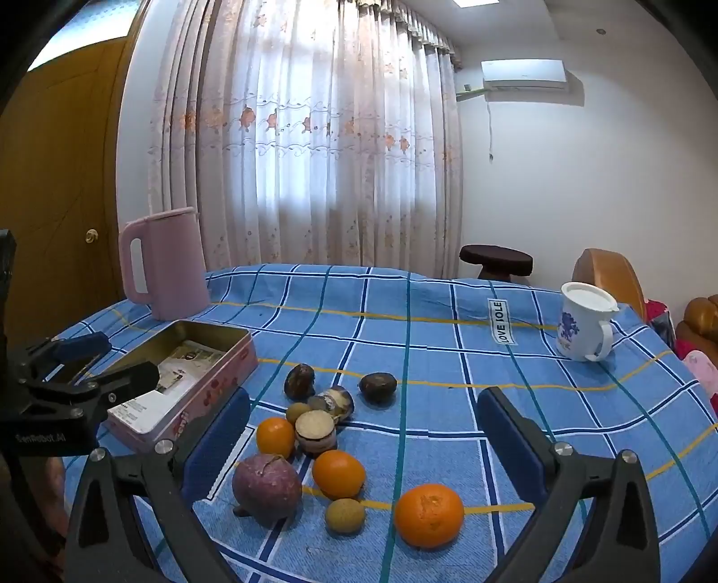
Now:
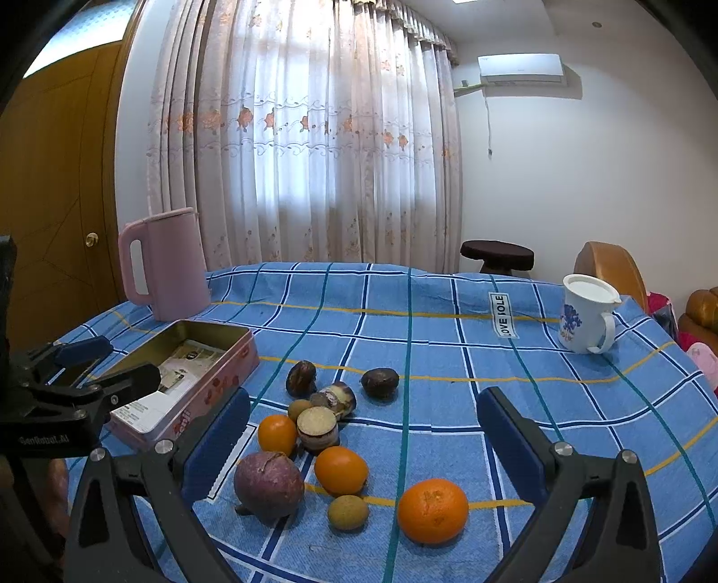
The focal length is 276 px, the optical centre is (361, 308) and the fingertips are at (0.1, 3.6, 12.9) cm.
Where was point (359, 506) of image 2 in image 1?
[356, 510]
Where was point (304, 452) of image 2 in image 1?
[301, 455]
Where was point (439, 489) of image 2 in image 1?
[436, 494]
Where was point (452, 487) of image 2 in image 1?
[448, 492]
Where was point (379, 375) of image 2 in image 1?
[377, 380]
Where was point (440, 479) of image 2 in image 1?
[437, 484]
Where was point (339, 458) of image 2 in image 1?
[337, 461]
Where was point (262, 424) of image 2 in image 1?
[261, 426]
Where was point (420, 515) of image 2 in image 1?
[417, 519]
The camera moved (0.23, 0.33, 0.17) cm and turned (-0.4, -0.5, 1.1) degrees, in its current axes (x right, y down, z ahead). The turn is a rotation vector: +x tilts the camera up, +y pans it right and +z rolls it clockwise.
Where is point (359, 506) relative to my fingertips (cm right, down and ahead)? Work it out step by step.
In image 1: (356, 510)
Lens distortion: too large to triangulate
Depth by eye ≈ 14.7 cm
Right of the camera ≈ -0.1 cm
Down from the camera ≈ 13.0 cm
From the fingertips = (right, down, depth) - fingertips = (-0.1, 13.0, 14.7) - (0.1, 3.6, 12.9) = (-0.2, 9.4, 1.8) cm
Would closing now pinch that exact spot? no
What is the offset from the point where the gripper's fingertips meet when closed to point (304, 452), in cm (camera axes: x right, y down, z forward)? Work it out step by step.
In image 1: (301, 455)
Lens distortion: too large to triangulate
Depth by eye ≈ 21.0 cm
Right of the camera ≈ -5.0 cm
Down from the camera ≈ 12.3 cm
From the fingertips = (right, down, depth) - fingertips = (-5.0, 12.3, 21.0) - (0.1, 3.6, 12.9) = (-5.1, 8.7, 8.1) cm
Would closing now pinch that exact spot? no
